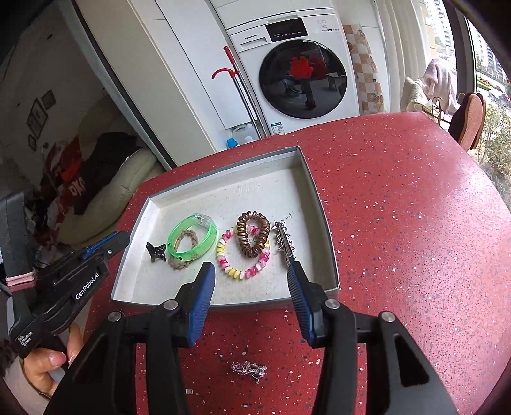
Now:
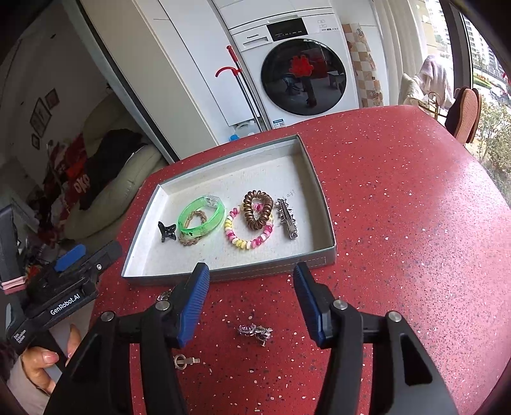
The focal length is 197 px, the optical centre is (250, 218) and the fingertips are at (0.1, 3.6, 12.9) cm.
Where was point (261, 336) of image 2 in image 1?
[255, 375]
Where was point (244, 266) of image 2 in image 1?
[237, 298]
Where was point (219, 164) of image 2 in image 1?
[212, 177]
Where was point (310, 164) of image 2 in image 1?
[311, 180]
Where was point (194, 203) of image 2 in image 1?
[185, 222]
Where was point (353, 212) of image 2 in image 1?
[358, 239]
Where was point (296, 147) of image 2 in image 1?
[296, 159]
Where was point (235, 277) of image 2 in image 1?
[228, 309]
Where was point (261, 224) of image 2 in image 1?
[256, 253]
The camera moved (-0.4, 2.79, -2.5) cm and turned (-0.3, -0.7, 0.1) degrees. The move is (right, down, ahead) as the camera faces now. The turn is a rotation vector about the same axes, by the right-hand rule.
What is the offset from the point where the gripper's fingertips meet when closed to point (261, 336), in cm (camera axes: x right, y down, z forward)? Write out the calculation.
In image 1: (255, 375)
Lens distortion: too large to triangulate
Estimated depth ~ 16.0 cm
Right of the camera ~ 1.1 cm
Down from the camera ~ 11.1 cm
From the fingertips = (right, down, depth) - fingertips = (1.1, 11.1, 16.0) - (0.1, 3.6, 12.9) = (1.0, 7.5, 3.1) cm
Would closing now pinch that exact spot? no
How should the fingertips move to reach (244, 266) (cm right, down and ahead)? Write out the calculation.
In image 1: (237, 298)
Lens distortion: too large to triangulate
Estimated depth ~ 18.2 cm
Right of the camera = (x - centre x) * depth / focal length = (244 - 250) * 18.2 / 197 = -0.6 cm
Down from the camera = (y - centre y) * depth / focal length = (266 - 218) * 18.2 / 197 = 4.4 cm
From the fingertips = (right, down, depth) - fingertips = (-0.6, 4.4, 18.2) - (0.1, 3.6, 12.9) = (-0.7, 0.8, 5.3) cm
Would closing now pinch that exact spot? no
